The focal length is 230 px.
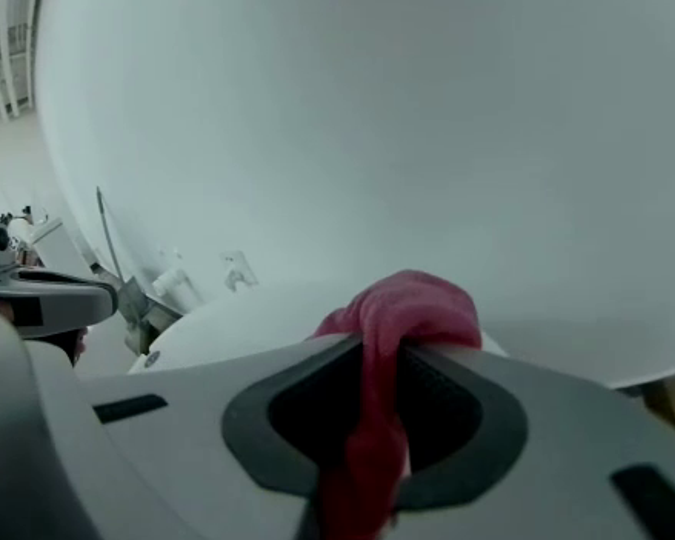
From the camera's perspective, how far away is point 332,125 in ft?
0.717

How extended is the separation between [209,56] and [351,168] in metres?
0.263

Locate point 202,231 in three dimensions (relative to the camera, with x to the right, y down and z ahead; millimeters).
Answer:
(-295, -73, 479)

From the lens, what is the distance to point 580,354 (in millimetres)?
268

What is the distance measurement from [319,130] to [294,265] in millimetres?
225

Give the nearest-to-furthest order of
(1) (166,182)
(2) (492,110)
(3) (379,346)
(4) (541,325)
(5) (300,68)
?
(3) (379,346) < (2) (492,110) < (5) (300,68) < (4) (541,325) < (1) (166,182)

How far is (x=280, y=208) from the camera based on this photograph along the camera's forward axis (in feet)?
1.081

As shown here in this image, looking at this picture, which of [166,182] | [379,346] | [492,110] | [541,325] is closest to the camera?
[379,346]

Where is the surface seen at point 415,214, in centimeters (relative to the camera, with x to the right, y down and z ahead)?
(8.7, -6.1, 24.4)

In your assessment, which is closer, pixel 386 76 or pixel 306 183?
pixel 386 76

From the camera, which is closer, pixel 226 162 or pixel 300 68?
pixel 300 68

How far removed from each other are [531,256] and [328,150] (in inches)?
10.46

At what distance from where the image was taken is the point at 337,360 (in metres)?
0.090

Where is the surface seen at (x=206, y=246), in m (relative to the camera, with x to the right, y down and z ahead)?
(-0.296, -0.043, 0.506)

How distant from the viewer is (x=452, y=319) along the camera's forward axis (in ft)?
0.333

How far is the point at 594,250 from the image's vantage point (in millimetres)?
168

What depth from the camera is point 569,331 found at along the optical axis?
9.82 inches

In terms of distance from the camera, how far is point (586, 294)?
203 millimetres

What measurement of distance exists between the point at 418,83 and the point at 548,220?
19.3 centimetres

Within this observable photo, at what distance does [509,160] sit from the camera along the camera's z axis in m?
0.163

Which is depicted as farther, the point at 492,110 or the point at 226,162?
the point at 226,162

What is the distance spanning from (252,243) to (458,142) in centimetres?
36.3

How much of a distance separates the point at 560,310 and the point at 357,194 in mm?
318
